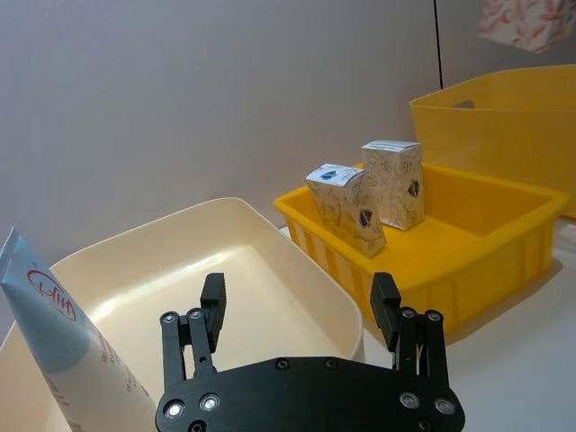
Prompt: the depth at the tube near [63, 352]?
Response: About 18.2 cm

Prompt: depth from camera for the surface at [94, 146]
Response: About 40.8 cm

Prompt: Which sits further from the lens, the surface at [20, 252] or the surface at [234, 244]?
Response: The surface at [234, 244]

